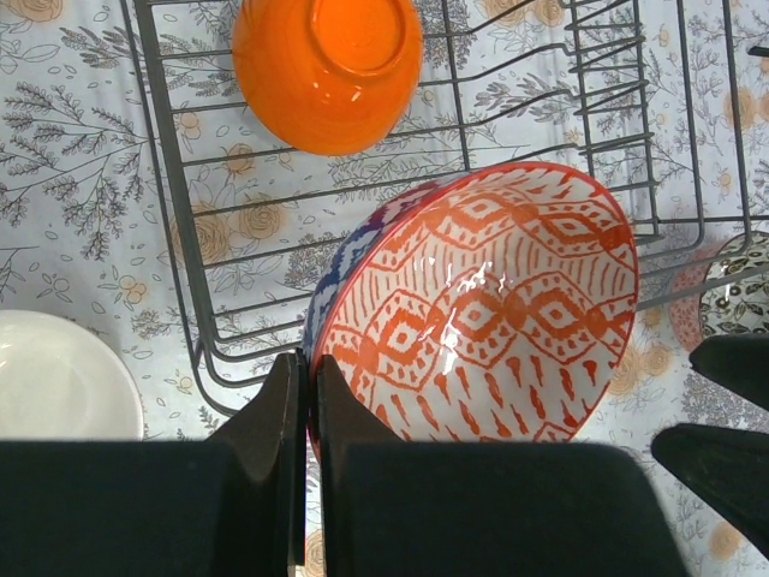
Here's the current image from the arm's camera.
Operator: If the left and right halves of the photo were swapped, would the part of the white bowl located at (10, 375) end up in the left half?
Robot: no
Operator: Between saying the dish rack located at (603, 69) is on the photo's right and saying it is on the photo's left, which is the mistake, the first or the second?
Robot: the second
